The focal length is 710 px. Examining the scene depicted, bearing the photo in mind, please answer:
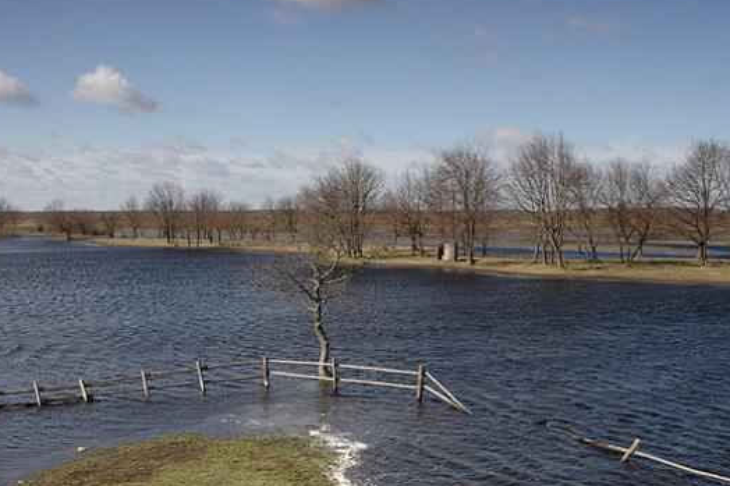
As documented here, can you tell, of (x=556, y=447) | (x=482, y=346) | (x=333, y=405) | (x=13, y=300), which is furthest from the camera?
(x=13, y=300)

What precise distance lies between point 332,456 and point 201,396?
10.5 m

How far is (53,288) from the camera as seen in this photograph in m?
73.0

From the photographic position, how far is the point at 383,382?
34.0 m

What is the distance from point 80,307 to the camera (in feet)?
198

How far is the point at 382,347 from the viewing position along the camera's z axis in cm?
4434

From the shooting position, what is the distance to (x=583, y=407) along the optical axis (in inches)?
1253

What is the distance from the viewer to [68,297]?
66.4 meters

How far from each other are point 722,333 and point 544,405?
25115 millimetres

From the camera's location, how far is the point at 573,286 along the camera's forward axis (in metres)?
78.5

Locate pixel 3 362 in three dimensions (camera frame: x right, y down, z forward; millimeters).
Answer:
(-20775, 6918, 39018)

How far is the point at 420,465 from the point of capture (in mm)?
23738

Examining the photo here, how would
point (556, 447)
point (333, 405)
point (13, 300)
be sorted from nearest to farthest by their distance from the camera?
point (556, 447)
point (333, 405)
point (13, 300)

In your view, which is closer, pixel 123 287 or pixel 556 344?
pixel 556 344

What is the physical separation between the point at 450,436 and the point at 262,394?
10.0m

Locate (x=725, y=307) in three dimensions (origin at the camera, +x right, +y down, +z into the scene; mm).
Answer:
(30083, 5478, 63344)

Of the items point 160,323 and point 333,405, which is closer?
point 333,405

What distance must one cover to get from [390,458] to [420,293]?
47.6m

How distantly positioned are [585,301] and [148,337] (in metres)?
39.5

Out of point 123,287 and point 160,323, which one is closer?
point 160,323

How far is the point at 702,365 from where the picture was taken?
4068cm

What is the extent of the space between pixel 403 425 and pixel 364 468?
5.26 metres

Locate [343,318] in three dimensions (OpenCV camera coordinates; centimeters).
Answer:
(-175, 595, 5594)
